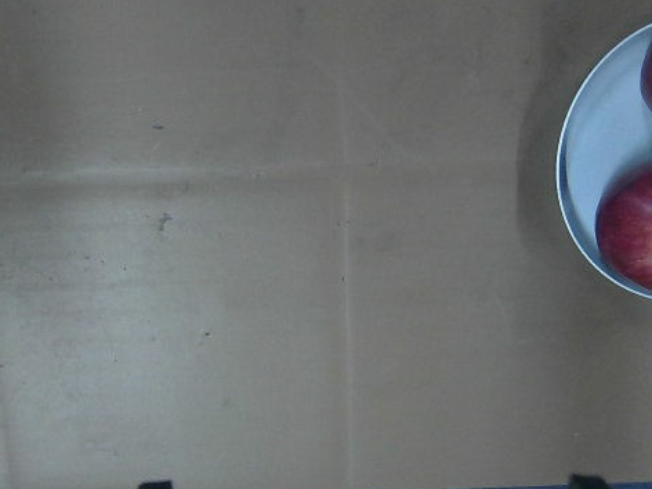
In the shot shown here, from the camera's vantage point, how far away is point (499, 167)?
42.9 cm

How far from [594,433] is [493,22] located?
0.295 metres

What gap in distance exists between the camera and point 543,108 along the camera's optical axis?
1.391 feet

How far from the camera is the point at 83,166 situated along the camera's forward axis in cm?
42.1

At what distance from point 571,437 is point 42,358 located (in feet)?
1.247

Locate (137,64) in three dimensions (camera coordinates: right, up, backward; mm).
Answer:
(-120, 115, -412)

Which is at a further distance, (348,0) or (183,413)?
(183,413)

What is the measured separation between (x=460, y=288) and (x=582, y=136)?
126 mm

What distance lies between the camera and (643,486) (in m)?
0.470

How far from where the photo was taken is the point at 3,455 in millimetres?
451

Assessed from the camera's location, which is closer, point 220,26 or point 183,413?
point 220,26

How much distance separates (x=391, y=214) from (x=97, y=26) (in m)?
0.223

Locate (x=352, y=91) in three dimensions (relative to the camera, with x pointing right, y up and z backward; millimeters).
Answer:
(17, 99, -419)

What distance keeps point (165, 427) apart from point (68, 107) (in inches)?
8.99

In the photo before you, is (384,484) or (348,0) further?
(384,484)

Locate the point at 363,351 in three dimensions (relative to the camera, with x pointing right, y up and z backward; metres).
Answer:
(0.027, -0.075, -0.447)

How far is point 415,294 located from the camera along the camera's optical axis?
17.39 inches

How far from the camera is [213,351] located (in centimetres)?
44.4

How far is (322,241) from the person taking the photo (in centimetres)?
43.4

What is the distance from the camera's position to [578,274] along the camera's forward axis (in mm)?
443

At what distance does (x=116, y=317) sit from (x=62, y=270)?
0.048 m
